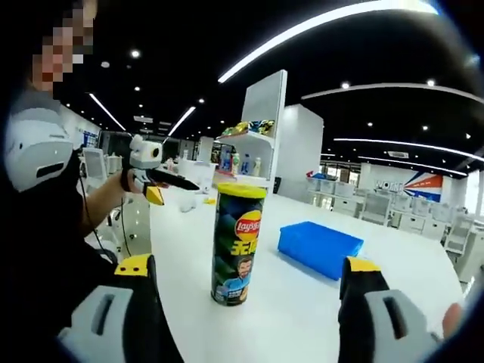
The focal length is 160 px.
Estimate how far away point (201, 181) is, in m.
1.26
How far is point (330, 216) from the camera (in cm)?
93.5
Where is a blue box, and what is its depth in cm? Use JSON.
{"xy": [321, 247], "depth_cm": 34.5}
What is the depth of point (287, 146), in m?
3.13
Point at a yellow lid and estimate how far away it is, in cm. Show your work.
Position in the image: (234, 189)
Endpoints: (217, 187), (265, 194)
Size in the image = √((265 - 217)² + (194 - 187)²) = 49 px
Actual size ≈ 6.3 cm
Distance = focal length × actual size / size in the image = 160 × 6.3 / 49 = 20.6 cm
